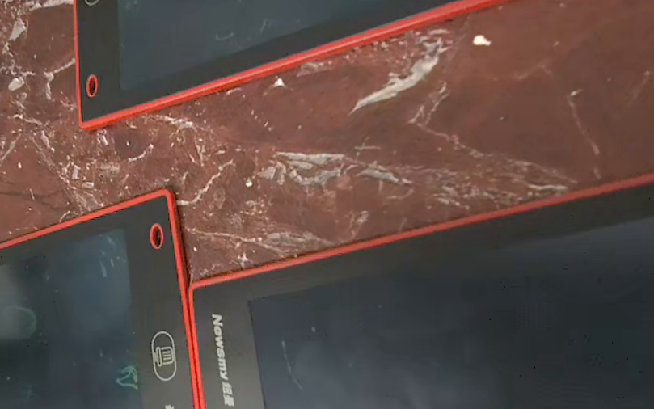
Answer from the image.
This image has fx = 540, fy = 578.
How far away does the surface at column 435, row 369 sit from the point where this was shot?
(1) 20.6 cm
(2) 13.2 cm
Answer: (1) 20.6 cm
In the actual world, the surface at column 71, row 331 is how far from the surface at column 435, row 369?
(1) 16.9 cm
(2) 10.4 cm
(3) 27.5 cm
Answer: (1) 16.9 cm
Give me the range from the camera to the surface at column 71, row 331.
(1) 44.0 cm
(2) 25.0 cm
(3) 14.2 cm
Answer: (2) 25.0 cm
